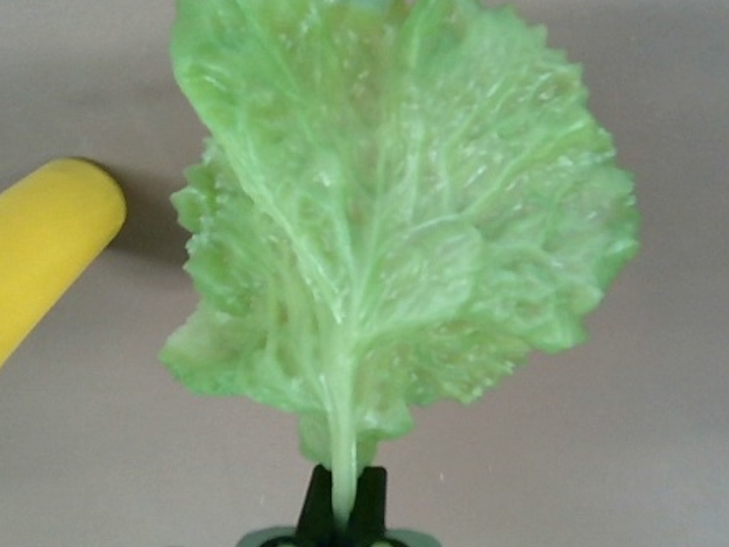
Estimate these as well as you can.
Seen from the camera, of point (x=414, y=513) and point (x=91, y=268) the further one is point (x=414, y=513).
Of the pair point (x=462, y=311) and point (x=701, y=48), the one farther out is point (x=701, y=48).
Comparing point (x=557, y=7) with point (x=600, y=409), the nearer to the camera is point (x=557, y=7).
